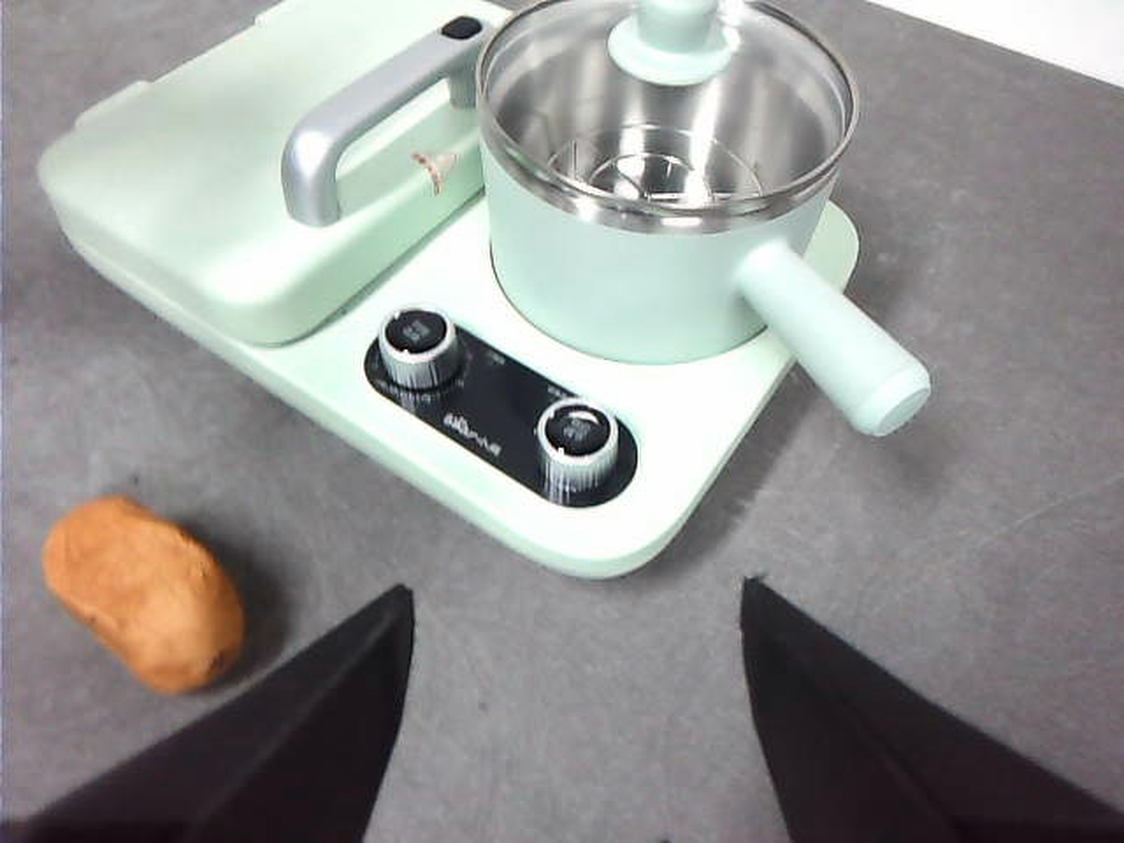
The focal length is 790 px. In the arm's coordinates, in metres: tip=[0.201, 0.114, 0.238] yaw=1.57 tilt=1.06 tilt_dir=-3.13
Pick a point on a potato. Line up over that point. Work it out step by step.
Potato: pixel (144, 594)
Spot straight below the gripper: below the image
Error right in the image: about -0.167 m
Error up in the image: about 0.084 m
Image right, in the arm's axes = (cos(yaw), sin(yaw)) = (cos(1.57), sin(1.57)) = (0.001, 1.000)
Image up, in the arm's axes = (-sin(yaw), cos(yaw)) = (-1.000, 0.001)
Move = error right * image right + error up * image up = -0.167 * (0.001, 1.000) + 0.084 * (-1.000, 0.001) = (-0.084, -0.167) m
New position = tip + move = (0.201, 0.114) + (-0.084, -0.167) = (0.117, -0.053) m
Length of the move = sqrt((-0.084)^2 + (-0.167)^2) = 0.187 m
Lined up before moving (within 0.02 m)? 0.187 >= 0.02, so no
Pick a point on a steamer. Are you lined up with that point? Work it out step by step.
Steamer: pixel (650, 264)
Spot straight below the gripper: below the image
Error right in the image: about 0.027 m
Error up in the image: about 0.187 m
Image right, in the arm's axes = (cos(yaw), sin(yaw)) = (cos(1.57), sin(1.57)) = (0.001, 1.000)
Image up, in the arm's axes = (-sin(yaw), cos(yaw)) = (-1.000, 0.001)
Move = error right * image right + error up * image up = 0.027 * (0.001, 1.000) + 0.187 * (-1.000, 0.001) = (-0.187, 0.027) m
New position = tip + move = (0.201, 0.114) + (-0.187, 0.027) = (0.014, 0.141) m
Length of the move = sqrt((-0.187)^2 + 0.027^2) = 0.189 m
Lined up (within 0.02 m)? 0.189 >= 0.02, so no
